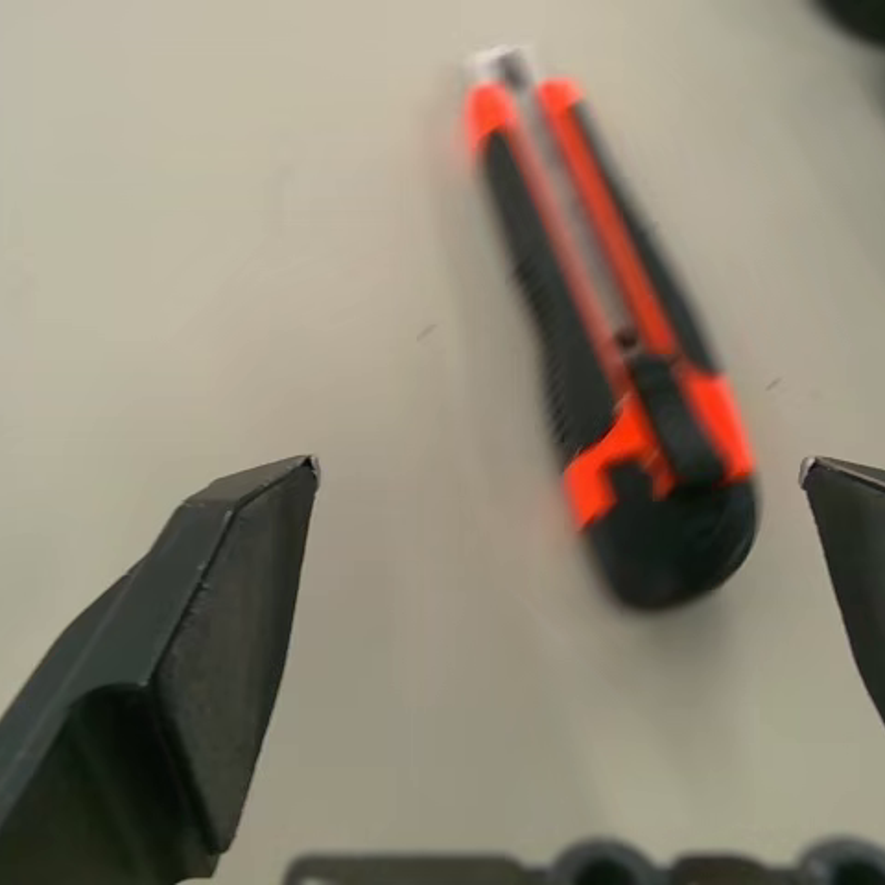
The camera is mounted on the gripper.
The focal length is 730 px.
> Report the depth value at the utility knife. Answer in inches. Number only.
5.9
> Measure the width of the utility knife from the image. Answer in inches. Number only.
1.4
